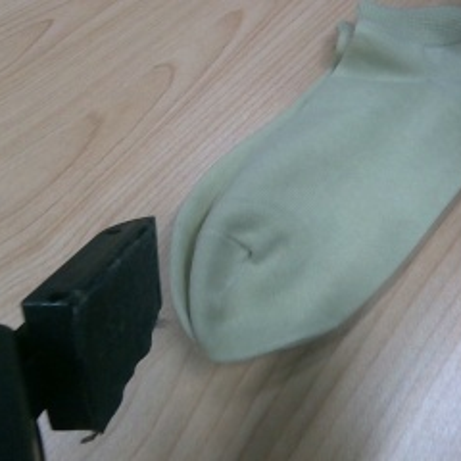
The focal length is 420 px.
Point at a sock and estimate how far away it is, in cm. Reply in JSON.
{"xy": [308, 216], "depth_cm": 15.7}
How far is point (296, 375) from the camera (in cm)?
13.8
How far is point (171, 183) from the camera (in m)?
0.17
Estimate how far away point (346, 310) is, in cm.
14.4
